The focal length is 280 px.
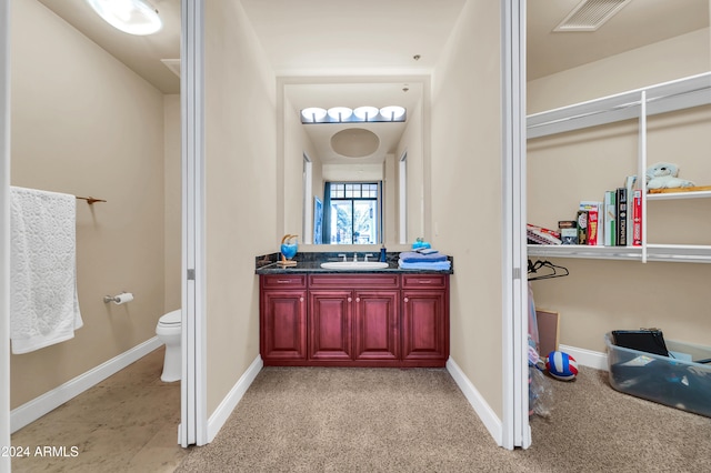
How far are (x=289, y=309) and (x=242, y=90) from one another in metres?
1.73

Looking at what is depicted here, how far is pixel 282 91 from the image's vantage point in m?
2.80

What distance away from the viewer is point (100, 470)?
1.37 meters

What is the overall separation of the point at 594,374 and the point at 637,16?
8.51 ft

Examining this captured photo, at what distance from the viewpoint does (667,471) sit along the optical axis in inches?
52.3

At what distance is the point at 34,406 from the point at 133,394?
0.48 metres

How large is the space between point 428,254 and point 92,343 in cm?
274

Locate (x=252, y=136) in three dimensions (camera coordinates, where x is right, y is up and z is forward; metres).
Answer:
(-0.81, 0.79, 2.23)

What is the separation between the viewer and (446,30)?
2213mm

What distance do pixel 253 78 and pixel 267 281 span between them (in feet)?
5.43

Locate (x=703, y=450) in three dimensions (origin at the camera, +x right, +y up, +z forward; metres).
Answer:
(1.78, -1.09, 1.45)

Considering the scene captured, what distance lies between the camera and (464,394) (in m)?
1.96

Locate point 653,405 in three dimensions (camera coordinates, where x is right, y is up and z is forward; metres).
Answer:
(1.91, -1.08, 1.81)

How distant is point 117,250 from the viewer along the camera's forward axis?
244cm

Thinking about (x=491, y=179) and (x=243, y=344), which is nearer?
(x=491, y=179)

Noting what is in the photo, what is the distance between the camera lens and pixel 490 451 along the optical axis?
1.46 m

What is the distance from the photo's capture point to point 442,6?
1.99 m

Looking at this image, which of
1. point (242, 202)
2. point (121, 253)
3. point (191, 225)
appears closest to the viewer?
point (191, 225)

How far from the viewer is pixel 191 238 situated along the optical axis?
1.49m

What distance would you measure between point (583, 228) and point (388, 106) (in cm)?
203

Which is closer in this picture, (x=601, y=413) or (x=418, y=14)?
(x=601, y=413)

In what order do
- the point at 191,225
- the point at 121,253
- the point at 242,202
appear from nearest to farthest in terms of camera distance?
the point at 191,225 → the point at 242,202 → the point at 121,253

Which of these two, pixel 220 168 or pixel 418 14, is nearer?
pixel 220 168
